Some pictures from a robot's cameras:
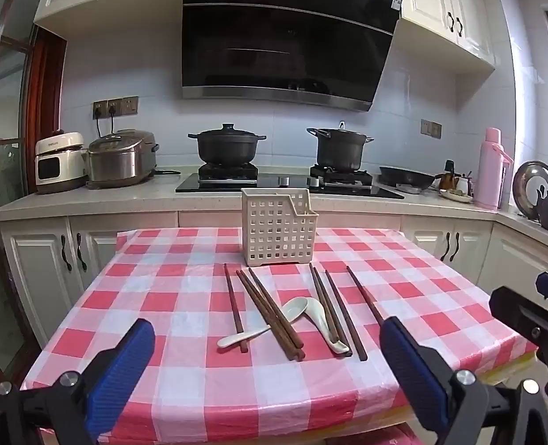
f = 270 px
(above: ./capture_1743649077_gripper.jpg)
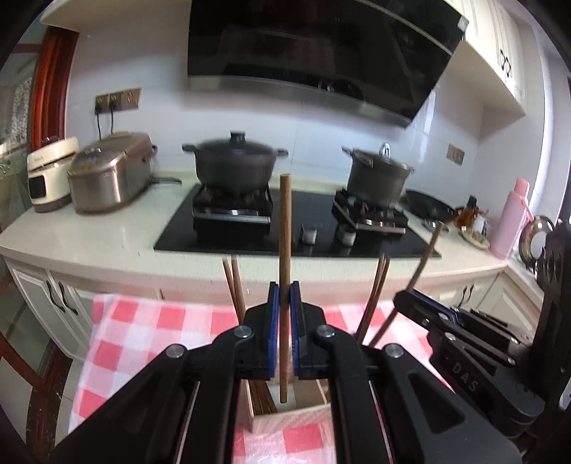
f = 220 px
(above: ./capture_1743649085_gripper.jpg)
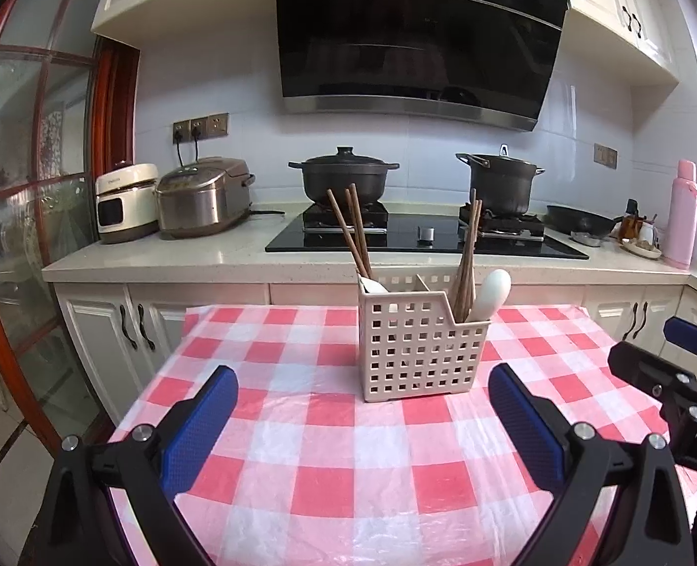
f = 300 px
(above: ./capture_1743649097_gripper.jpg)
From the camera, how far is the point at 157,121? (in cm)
97.0 cm
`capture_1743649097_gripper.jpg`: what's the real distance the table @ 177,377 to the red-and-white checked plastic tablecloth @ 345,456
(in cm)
27.4 cm
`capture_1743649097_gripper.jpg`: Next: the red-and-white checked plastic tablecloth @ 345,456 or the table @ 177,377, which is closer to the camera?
the red-and-white checked plastic tablecloth
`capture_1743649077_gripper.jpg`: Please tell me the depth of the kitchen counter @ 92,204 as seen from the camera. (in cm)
69.1 cm
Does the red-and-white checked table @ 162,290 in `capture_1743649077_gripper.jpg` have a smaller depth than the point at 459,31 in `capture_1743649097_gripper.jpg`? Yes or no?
yes
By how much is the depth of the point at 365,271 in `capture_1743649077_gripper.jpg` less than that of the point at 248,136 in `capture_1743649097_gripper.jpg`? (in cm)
45.8 cm
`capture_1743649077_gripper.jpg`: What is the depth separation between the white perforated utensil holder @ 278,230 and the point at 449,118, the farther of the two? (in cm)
88.7 cm
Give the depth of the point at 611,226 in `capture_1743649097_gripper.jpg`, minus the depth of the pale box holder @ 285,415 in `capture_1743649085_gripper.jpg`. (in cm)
64.8 cm
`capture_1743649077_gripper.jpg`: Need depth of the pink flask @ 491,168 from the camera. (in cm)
95.9 cm
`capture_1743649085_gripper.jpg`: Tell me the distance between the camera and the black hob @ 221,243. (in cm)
47.2 cm
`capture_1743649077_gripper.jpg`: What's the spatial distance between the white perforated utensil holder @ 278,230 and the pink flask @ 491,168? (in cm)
112.1 cm
